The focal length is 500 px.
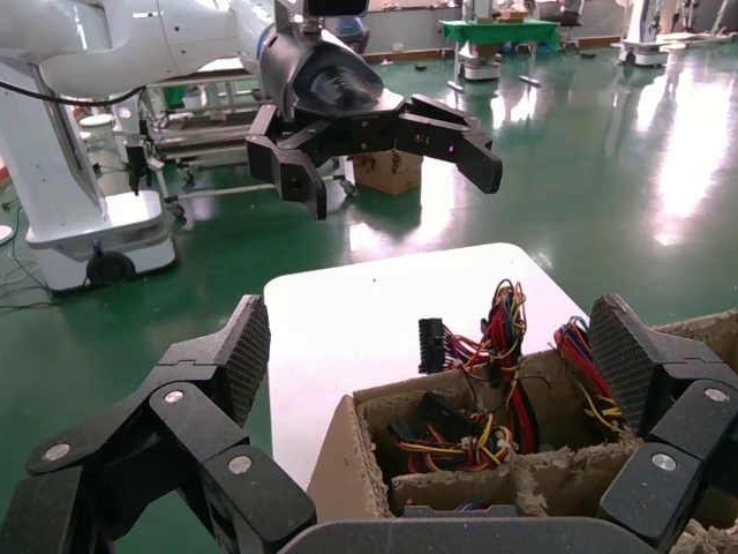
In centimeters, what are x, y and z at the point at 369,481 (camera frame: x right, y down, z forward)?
(0.1, 14.2, 34.5)

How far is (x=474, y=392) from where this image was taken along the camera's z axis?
41.2cm

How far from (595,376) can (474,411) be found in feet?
0.342

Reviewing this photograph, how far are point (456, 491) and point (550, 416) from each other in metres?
0.140

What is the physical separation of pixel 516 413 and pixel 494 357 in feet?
0.194

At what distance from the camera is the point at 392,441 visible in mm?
413

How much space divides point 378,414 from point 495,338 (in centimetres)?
11.5

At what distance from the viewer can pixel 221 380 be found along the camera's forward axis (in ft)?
0.376

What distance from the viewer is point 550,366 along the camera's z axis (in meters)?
0.426

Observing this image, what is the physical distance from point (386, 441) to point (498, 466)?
101 millimetres

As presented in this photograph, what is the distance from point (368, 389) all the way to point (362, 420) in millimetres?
27

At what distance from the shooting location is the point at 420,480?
13.95 inches

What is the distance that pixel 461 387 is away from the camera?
41.6 cm

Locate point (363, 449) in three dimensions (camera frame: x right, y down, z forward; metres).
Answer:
(-0.004, 0.127, 0.370)

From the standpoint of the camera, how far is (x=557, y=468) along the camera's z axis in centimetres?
35.7

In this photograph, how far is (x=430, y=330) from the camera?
1.488ft

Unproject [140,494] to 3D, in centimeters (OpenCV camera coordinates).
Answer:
(-4.4, 4.1, 9.7)

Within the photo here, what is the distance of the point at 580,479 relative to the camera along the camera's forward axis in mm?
369
